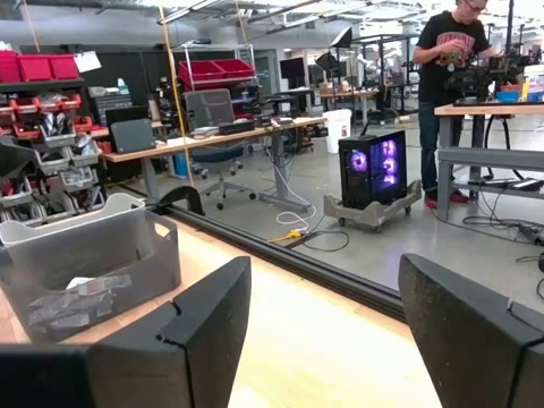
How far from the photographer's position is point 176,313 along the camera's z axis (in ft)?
0.227

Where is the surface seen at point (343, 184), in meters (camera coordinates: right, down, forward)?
(0.506, -0.138, 2.555)

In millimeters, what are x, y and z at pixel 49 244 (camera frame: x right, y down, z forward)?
(-312, 57, 525)

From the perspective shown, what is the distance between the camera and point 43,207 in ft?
6.697

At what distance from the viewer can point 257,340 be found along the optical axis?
0.376 m

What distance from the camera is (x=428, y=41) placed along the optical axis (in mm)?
2264

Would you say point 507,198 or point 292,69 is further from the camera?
point 292,69

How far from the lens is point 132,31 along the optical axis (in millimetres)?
4735

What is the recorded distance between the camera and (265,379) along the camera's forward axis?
0.325 metres

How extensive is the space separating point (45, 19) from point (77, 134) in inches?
124.19

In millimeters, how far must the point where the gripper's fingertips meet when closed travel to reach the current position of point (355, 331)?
288

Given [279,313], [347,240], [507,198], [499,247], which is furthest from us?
[507,198]

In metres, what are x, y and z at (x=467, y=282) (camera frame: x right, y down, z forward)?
(0.044, 0.018, 0.080)

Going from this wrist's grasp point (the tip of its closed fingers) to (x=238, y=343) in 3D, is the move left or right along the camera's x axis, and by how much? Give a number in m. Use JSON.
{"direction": "left", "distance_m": 0.023}

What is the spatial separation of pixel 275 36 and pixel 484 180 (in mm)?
3294

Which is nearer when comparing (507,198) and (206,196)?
(507,198)

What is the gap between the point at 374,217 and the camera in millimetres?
2379

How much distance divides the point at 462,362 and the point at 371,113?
486.8cm

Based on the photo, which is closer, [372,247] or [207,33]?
[372,247]

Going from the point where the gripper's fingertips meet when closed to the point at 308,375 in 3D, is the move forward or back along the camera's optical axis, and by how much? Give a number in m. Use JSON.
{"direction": "forward", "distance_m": 0.212}

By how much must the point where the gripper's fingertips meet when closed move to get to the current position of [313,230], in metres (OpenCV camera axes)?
(0.275, 0.166, 2.432)

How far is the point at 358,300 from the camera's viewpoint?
41.3 cm

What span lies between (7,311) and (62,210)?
1.853m

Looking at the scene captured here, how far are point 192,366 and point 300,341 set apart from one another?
0.326m

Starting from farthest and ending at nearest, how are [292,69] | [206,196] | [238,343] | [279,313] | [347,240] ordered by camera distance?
1. [292,69]
2. [206,196]
3. [347,240]
4. [279,313]
5. [238,343]

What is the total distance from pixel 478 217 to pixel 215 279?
2697 mm

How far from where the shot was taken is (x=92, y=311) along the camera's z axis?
0.458 metres
